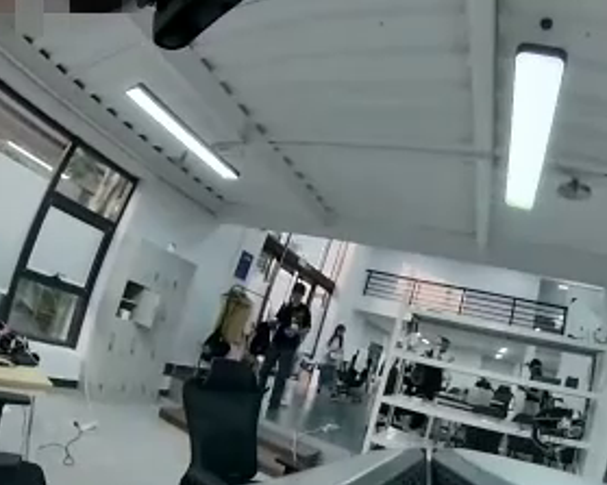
The camera is separated from the spot at <599, 20> by 3.1 feet.
Of the spot at <242, 218> and the spot at <586, 133>, the shallower in depth is the spot at <586, 133>.
From the viewpoint of this photo, the spot at <357, 185> is 11.0 feet away.
As for the spot at <192, 190> and the spot at <544, 183>, the farther away is the spot at <192, 190>.
The scene depth at the spot at <190, 229> is 17.2 feet.
